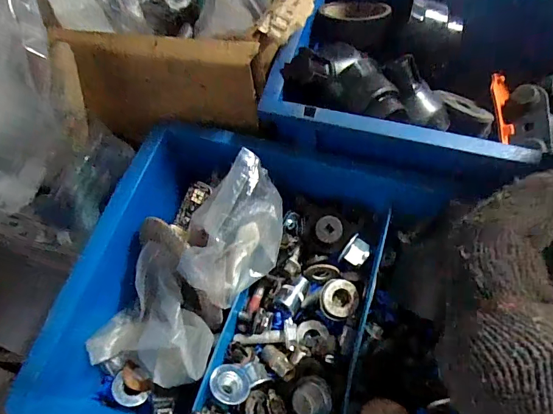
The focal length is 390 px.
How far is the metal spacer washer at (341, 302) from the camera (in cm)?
26.1
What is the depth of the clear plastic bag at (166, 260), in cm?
24.1
